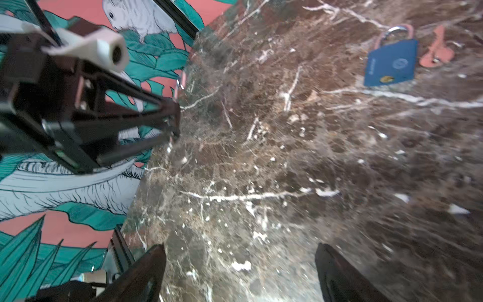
Query: Imagine wiping the image blank with a sideways stroke beginning at the right border. Does the blue padlock vanish ahead of the centre point?
Result: yes
Query: In the camera image, with column numbers increasing rightward, does the blue padlock have a smaller or larger column number than the gripper?
Result: larger
